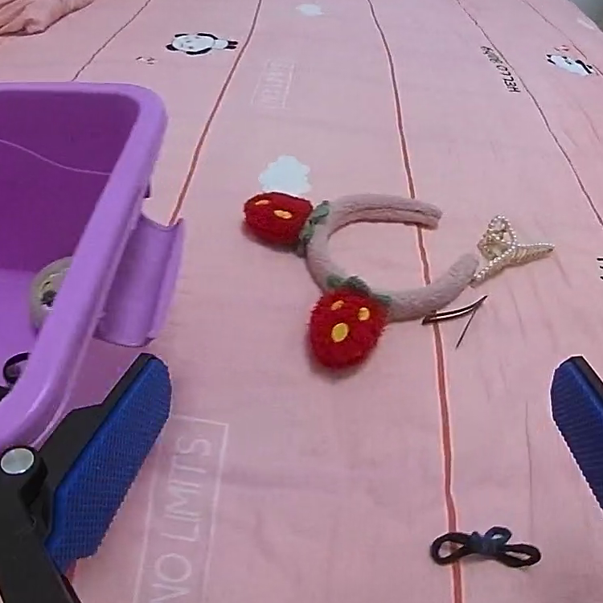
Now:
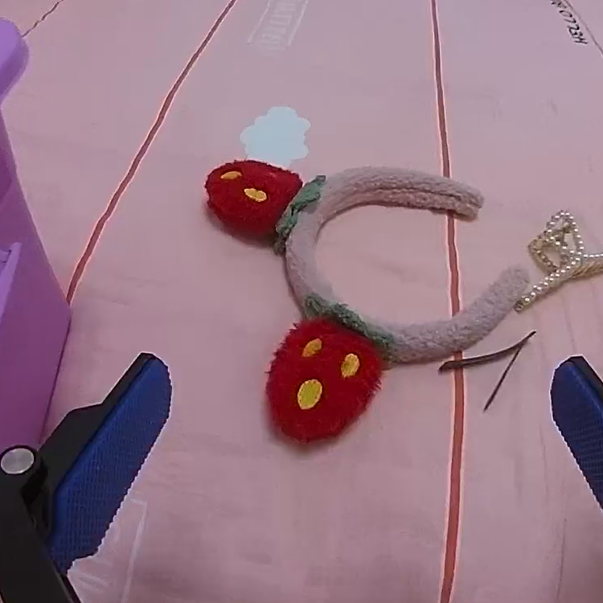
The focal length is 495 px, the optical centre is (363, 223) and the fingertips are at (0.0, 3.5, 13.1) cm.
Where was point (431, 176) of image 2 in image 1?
[402, 199]
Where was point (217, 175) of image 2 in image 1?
[252, 203]
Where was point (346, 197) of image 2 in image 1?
[345, 215]
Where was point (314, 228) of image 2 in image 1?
[325, 237]
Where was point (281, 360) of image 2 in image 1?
[317, 313]
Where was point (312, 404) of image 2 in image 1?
[342, 338]
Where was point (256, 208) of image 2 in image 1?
[284, 223]
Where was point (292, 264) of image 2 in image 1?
[314, 259]
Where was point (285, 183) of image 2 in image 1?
[302, 206]
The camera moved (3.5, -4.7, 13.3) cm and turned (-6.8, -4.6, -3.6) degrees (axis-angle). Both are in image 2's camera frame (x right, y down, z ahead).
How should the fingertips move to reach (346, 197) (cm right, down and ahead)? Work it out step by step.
Match in image 1: (345, 215)
Lens distortion: small
Without the rotation = (345, 215) rotated by (6.8, 4.6, 3.6) degrees = (387, 156)
Parallax in x = 387 − 346 = 41 px
Pixels from centre = 387 − 363 = 24 px
Depth = (focal length × move right − pixels from centre × move ahead) / parallax = (495 × 3.5 − 24 × 13.3) / 41 = (1732.5 − 319.2) / 41 = 1413.3 / 41 = 34.5 cm
Right of the camera = (x − centre x) × depth / focal length = (346 − 363) × 34.5 / 495 = -1.2 cm
Down from the camera = (y − centre y) × depth / focal length = (197 − 223) × 34.5 / 495 = -1.8 cm
From the fingertips = (right, down, depth) − fingertips = (-1.2, -1.8, 34.5) − (0.0, 3.5, 13.1) = (-1.2, -5.3, 21.4) cm
If I closed now, would that point be between the fingertips? no
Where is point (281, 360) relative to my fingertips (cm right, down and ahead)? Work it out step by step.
Match in image 1: (317, 313)
Lens distortion: small
Without the rotation = (317, 313) rotated by (6.8, 4.6, 3.6) degrees = (354, 251)
Parallax in y = 251 − 360 = -109 px
Pixels from centre = 251 − 223 = 28 px
Depth = (focal length × move down − pixels from centre × move ahead) / parallax = (495 × (-4.7) − 28 × 13.3) / (-109) = (-2326.5 − 372.4) / (-109) = -2698.9 / (-109) = 24.8 cm
Right of the camera ≈ -4.2 cm
Down from the camera ≈ 7.1 cm
From the fingertips = (right, down, depth) − fingertips = (-4.2, 7.1, 24.8) − (0.0, 3.5, 13.1) = (-4.2, 3.6, 11.7) cm
If I closed now, would that point be between the fingertips? no
